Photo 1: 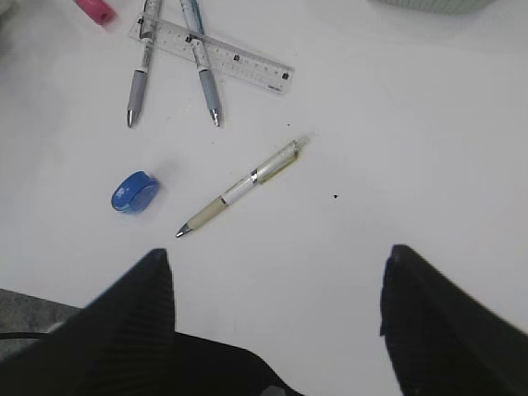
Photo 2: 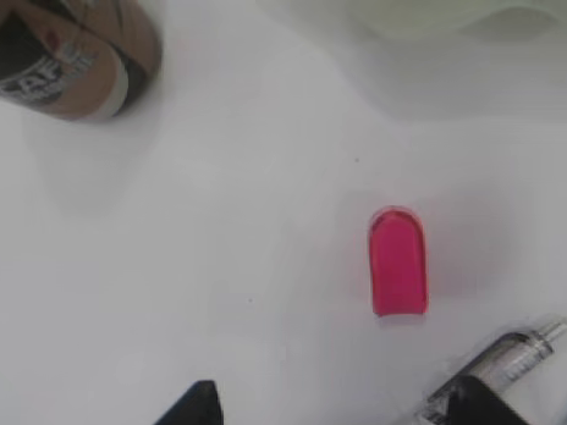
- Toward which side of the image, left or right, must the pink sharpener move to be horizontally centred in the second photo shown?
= left
